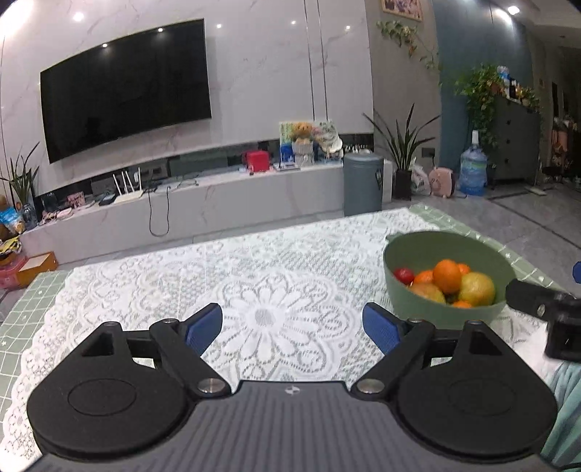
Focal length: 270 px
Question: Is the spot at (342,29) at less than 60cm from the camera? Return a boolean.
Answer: False

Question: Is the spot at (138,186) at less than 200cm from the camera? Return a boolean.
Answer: True

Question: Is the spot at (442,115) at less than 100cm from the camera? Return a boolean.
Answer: False

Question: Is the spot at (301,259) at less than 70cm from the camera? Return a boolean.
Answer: True

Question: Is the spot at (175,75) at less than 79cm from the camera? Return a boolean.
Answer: False

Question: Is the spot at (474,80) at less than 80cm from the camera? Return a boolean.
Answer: False

